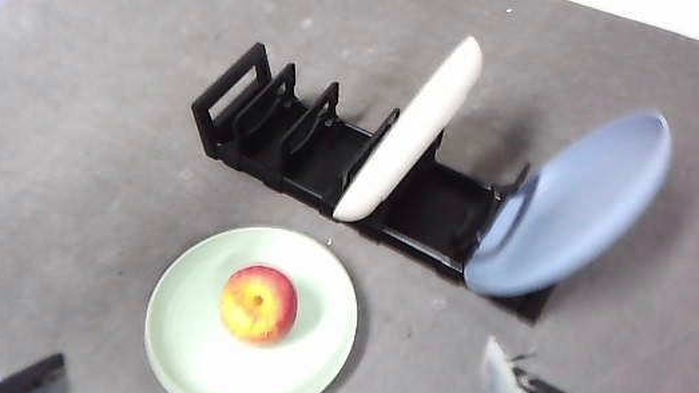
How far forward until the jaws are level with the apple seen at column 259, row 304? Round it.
Close to 0.36m.
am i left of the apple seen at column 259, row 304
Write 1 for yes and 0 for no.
0
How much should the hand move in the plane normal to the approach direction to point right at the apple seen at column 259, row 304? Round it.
It's 0.02m to the left and 0.16m down.
